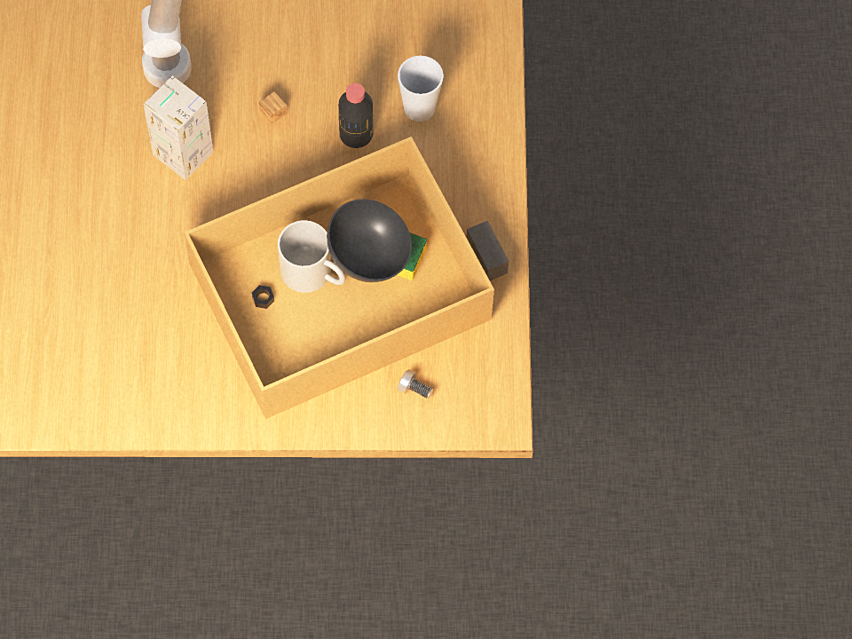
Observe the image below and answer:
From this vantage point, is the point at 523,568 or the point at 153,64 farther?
the point at 523,568

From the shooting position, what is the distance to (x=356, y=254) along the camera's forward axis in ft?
12.657

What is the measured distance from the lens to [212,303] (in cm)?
384.7

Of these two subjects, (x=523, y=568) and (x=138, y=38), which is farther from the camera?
(x=523, y=568)

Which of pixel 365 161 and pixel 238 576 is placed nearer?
pixel 365 161

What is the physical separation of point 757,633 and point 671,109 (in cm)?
114.9

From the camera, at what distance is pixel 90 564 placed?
4671 mm

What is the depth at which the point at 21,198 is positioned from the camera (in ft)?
13.008

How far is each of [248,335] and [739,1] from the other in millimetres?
1790

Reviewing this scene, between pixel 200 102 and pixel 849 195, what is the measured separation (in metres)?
1.715

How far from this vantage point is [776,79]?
16.814 feet

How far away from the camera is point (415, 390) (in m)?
3.816

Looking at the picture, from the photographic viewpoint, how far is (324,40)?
13.429ft

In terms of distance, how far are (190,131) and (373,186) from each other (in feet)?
1.053

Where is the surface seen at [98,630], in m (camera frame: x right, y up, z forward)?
(-0.629, -0.597, 4.619)

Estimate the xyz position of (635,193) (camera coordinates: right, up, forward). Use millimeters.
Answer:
(437, 262, 5011)

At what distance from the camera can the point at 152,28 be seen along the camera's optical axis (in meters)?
3.913
